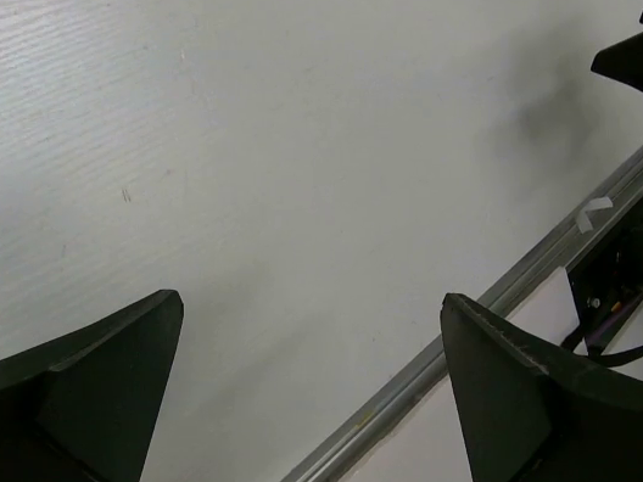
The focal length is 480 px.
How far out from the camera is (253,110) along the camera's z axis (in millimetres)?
279

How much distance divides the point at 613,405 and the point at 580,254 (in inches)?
18.00

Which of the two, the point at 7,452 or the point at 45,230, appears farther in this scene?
the point at 45,230

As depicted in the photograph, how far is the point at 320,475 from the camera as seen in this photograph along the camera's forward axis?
0.317 meters

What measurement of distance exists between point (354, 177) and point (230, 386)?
154 mm

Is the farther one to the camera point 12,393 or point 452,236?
point 452,236

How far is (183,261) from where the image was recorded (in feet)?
0.856

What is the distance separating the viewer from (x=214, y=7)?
264 millimetres

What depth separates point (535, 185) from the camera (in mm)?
424

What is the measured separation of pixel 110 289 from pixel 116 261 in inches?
0.57

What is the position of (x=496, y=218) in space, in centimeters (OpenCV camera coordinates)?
(14.6, -1.9, 39.7)

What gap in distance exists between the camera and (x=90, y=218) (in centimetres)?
23.6

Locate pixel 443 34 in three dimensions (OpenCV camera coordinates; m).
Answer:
(0.091, -0.153, 0.355)

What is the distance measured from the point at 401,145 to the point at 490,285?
0.149 m

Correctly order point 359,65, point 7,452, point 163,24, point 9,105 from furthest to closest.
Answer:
point 359,65 > point 163,24 > point 9,105 > point 7,452

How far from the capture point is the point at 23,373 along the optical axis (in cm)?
8.5

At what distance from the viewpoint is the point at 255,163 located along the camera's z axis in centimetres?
28.1

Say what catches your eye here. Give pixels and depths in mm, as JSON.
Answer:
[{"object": "metal rail", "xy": [418, 379], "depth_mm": 364}]
